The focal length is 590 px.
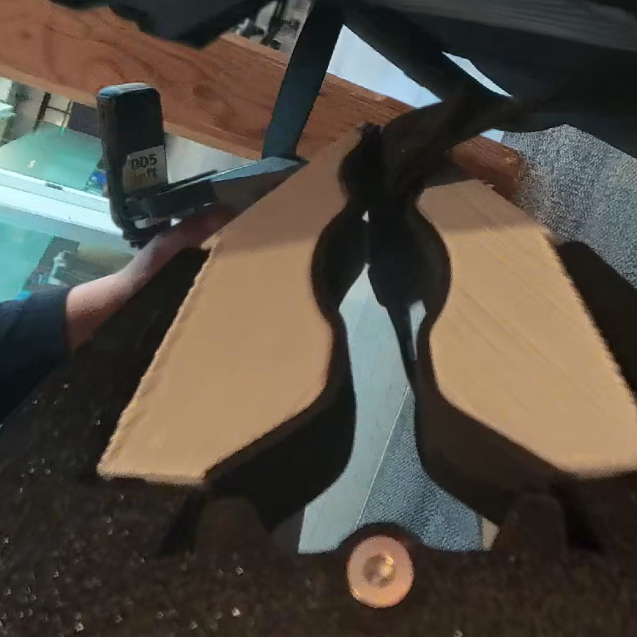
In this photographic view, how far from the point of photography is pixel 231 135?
924 mm

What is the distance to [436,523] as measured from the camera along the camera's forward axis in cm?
114.2

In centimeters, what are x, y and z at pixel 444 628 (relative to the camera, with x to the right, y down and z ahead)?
(1.1, 2.4, 5.4)

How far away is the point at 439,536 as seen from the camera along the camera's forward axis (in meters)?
1.121

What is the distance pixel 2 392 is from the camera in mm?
466

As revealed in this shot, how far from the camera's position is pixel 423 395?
7.7cm

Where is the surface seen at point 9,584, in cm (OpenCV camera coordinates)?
(-2.7, 2.3, 6.4)

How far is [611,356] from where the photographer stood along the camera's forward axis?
0.076m

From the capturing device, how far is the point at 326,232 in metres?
0.098

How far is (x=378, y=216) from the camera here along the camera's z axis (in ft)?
0.393

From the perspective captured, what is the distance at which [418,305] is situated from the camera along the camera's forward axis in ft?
0.419
